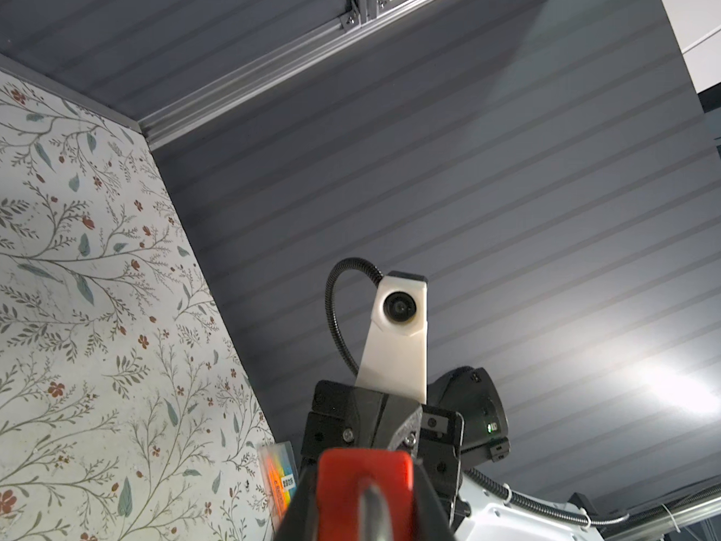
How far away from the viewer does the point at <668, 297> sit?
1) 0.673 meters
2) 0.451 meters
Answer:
1)
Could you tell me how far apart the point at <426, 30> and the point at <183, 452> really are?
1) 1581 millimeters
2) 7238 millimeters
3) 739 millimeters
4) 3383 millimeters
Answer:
3)
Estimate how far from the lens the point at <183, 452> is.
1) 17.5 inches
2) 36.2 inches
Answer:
1)
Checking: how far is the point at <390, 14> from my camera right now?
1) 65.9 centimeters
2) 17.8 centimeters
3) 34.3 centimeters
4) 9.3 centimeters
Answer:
1)
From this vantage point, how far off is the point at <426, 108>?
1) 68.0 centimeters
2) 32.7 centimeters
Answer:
1)
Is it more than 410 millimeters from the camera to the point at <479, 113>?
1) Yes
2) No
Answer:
1)
